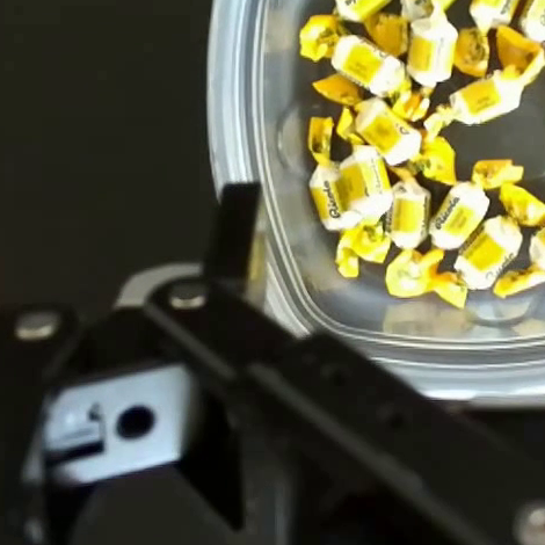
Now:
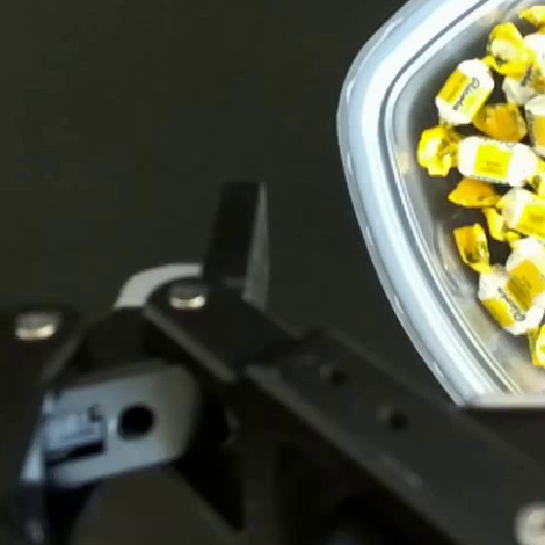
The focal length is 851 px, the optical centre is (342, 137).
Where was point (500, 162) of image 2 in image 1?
[368, 67]
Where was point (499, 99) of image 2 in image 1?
[394, 10]
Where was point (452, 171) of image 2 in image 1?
[324, 60]
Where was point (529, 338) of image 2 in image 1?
[338, 236]
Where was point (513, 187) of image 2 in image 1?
[374, 95]
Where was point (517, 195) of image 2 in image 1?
[375, 104]
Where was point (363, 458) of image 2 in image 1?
on the gripper
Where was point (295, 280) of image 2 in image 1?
[160, 111]
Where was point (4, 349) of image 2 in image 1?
on the gripper
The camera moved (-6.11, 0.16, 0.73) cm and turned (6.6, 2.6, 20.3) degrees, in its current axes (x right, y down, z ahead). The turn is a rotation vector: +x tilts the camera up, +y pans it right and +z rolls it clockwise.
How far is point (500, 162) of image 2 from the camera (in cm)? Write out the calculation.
Match in image 1: (368, 67)
Lens distortion: small
With the camera's turn undone = (368, 67) rotated by (-6.6, -2.6, -20.3) degrees = (321, 165)
Parallax in x = 321 - 500 = -179 px
Pixels from centre = 321 - 342 = -21 px
Depth = (focal length · move right - pixels from centre · move ahead) / parallax = (851 · (-6.11) - (-21) · 0.73) / (-179) = (-5199.61 - (-15.33)) / (-179) = -5184.28 / (-179) = 29.0 cm
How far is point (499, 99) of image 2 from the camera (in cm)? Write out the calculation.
Match in image 1: (394, 10)
Lens distortion: small
With the camera's turn undone = (394, 10) rotated by (-6.6, -2.6, -20.3) degrees = (326, 104)
Parallax in x = 326 - 499 = -173 px
Pixels from centre = 326 - 342 = -16 px
Depth = (focal length · move right - pixels from centre · move ahead) / parallax = (851 · (-6.11) - (-16) · 0.73) / (-173) = (-5199.61 - (-11.68)) / (-173) = -5187.93 / (-173) = 30.0 cm
